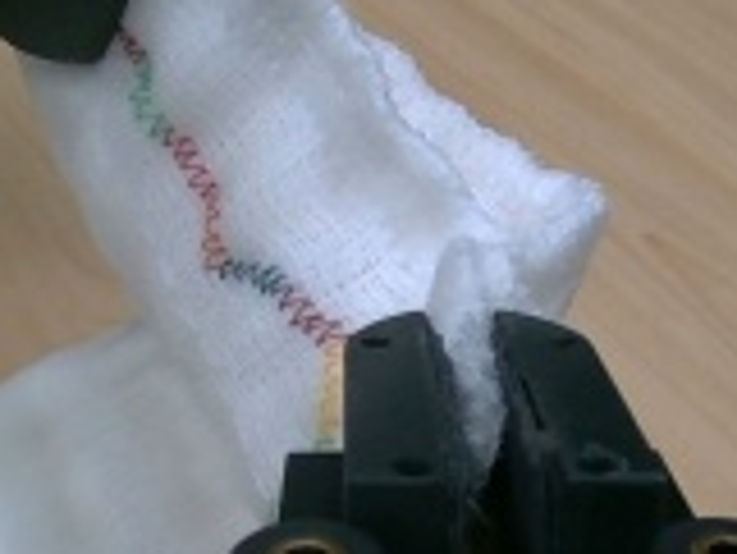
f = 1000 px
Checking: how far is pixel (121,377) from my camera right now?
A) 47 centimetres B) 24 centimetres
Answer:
B
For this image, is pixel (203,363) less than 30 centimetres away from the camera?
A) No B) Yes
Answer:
B
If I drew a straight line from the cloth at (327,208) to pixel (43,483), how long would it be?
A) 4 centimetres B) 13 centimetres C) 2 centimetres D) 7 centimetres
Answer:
B
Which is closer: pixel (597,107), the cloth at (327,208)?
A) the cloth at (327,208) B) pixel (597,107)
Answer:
A
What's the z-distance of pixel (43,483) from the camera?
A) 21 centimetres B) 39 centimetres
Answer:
A
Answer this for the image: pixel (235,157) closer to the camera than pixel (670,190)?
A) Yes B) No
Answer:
A
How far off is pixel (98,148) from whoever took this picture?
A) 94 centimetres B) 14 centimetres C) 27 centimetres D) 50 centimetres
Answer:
B
